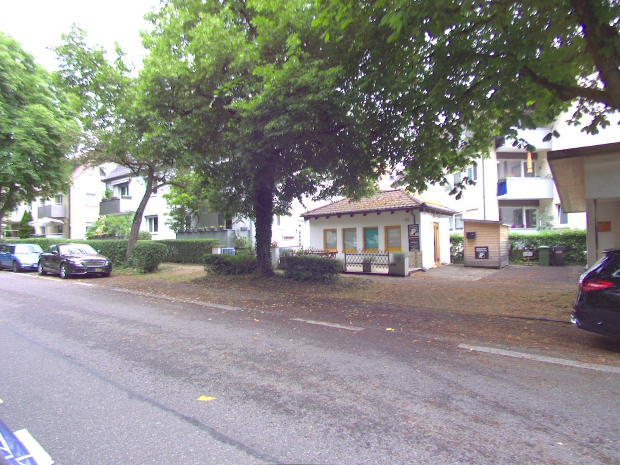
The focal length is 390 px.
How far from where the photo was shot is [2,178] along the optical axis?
1032 inches

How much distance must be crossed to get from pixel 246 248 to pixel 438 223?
10.8 meters

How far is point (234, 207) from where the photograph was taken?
14.3 metres

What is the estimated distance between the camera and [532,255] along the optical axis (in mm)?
18728

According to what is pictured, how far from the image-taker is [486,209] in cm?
2262

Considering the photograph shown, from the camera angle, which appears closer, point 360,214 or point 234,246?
point 360,214

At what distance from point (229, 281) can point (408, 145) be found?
25.3ft

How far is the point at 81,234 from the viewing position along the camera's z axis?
38365 millimetres

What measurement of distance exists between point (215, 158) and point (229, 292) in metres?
5.19

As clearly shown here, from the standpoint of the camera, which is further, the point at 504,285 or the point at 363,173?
the point at 363,173

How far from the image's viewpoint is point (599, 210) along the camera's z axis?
12942mm

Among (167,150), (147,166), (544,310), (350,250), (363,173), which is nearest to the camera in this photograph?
(544,310)

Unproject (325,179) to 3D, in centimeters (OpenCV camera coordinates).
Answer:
(67, -227, 1699)

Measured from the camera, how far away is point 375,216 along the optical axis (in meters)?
18.5

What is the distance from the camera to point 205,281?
1345cm

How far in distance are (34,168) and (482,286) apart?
94.9ft

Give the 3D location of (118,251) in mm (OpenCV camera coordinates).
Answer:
(-9035, 860, 17998)

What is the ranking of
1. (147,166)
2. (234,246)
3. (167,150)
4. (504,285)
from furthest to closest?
(234,246)
(147,166)
(504,285)
(167,150)

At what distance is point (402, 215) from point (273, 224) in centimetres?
724

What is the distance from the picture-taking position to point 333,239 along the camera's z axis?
2015 cm

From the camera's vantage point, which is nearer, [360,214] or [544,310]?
[544,310]

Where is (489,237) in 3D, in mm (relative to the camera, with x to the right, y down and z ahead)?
(8093, 216, 17647)

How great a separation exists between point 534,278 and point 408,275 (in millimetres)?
4143
